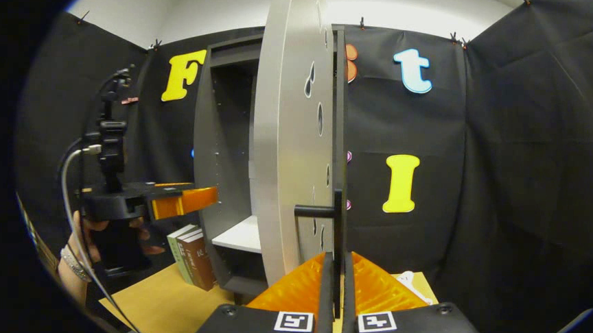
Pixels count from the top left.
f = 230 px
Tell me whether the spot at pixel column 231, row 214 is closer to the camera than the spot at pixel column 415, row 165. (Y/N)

Y

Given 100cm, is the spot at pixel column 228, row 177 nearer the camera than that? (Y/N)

Y

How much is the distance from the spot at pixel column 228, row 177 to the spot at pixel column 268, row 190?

54cm

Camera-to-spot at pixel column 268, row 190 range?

12cm

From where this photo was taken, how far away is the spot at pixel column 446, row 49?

77cm

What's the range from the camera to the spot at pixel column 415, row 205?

84cm

